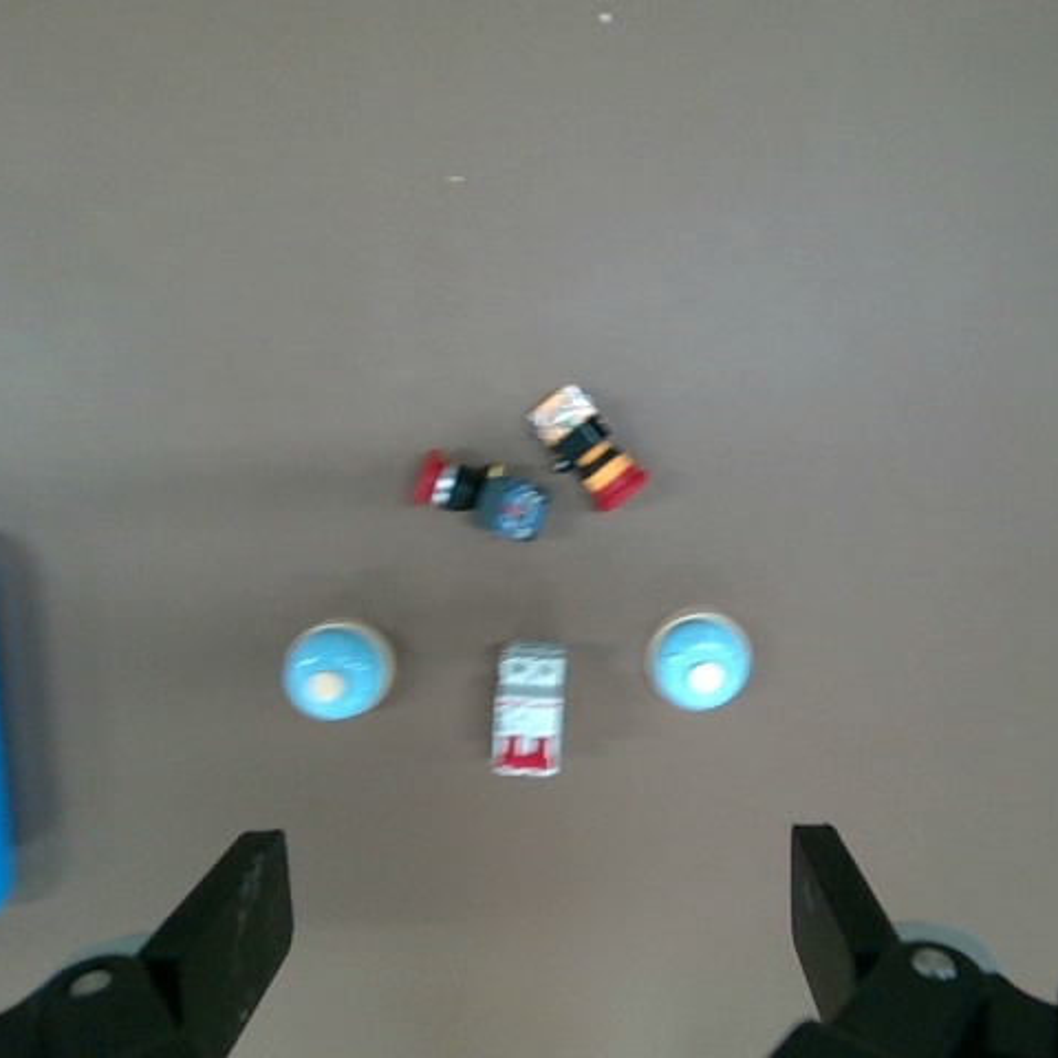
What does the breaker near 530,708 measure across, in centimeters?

4.2 cm

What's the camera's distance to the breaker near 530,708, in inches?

19.9 in

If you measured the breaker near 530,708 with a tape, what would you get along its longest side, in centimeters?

7.8 cm

